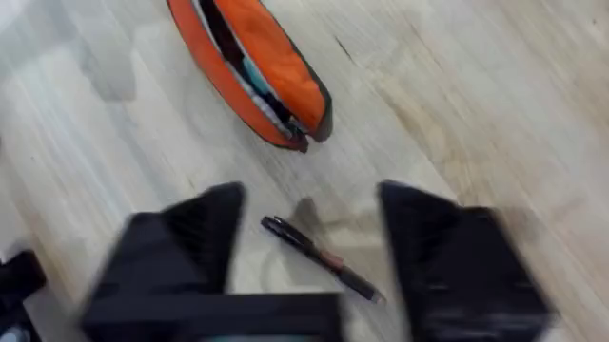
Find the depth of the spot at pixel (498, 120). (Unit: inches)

Around 12.7 in.

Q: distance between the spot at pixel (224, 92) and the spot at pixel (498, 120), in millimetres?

256 mm

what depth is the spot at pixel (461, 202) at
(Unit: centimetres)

The depth is 32.4 cm.

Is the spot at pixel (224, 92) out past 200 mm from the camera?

Yes.

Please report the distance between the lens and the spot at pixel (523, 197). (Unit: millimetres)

Approximately 315 mm.

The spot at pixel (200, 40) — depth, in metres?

It's 0.303 m away.

